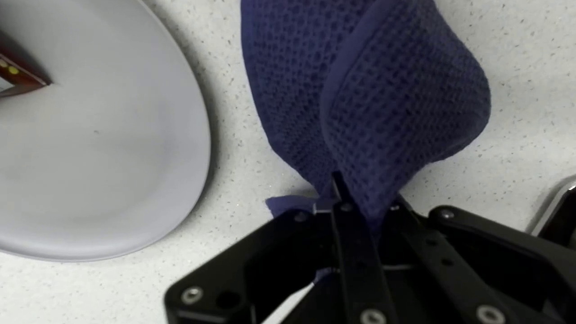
Is the surface at <168, 96> or is the cloth at <396, 99> the farther one from the camera? Answer in a sentence.
The farther one is the surface at <168, 96>.
Can you tell how far the surface at <421, 242> is from the camera (cm)? Round it. Answer in a sentence.
Its depth is about 10 centimetres.
Depth to the surface at <211, 125>, please. (Unit: cm) Round it. Tell me briefly.
Approximately 26 centimetres.
From the camera's point of view, is the surface at <380, 199> more than 20 centimetres away? Return a boolean.
False
Please give distance of the cloth at <396, 99> from the surface at <150, 231>. (Unit: cm) Round it. Tell me briefly.
Close to 26 centimetres.
Can you tell how far the surface at <150, 231> is from the camera (cm)? Round it. Answer in a sentence.
It's roughly 30 centimetres from the lens.
